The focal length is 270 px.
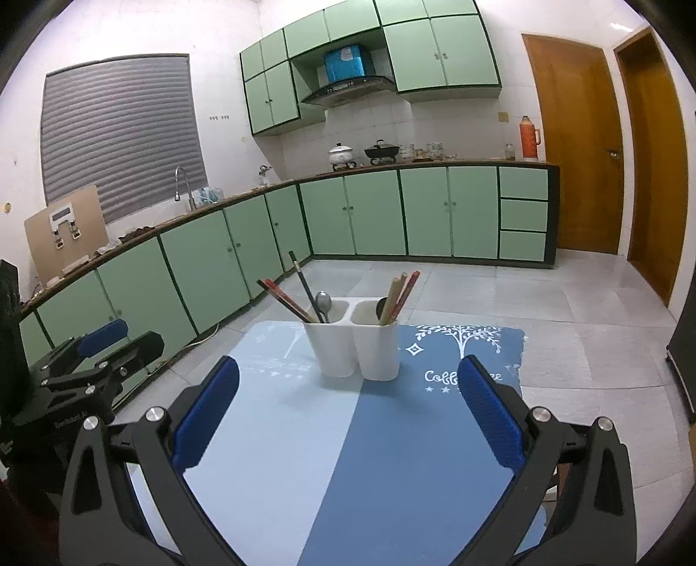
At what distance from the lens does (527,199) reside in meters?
1.463

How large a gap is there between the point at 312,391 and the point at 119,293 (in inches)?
51.30

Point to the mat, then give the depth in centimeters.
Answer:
[348,456], 30.6 centimeters

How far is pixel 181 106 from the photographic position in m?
1.548

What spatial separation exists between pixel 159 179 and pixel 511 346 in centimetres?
230.5

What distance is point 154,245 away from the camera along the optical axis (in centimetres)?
119.1

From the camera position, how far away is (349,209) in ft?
7.047

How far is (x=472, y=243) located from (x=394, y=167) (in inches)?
31.53

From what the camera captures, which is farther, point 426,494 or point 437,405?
point 437,405

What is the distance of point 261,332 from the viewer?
0.613 meters

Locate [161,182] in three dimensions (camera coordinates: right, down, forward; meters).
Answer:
(-1.456, -0.792, 1.582)

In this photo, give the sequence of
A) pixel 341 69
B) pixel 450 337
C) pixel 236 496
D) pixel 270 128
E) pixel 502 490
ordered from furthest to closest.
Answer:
pixel 270 128 → pixel 341 69 → pixel 450 337 → pixel 236 496 → pixel 502 490

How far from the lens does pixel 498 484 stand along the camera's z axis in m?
0.216

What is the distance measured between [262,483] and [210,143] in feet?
8.222

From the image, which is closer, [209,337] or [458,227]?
[209,337]

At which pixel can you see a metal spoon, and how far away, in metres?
(323,302), 0.450 metres

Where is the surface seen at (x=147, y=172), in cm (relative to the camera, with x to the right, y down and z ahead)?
(-152.4, -85.1, 145.5)

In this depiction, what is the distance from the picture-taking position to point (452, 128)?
189.3 cm

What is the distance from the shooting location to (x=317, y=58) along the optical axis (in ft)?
5.919
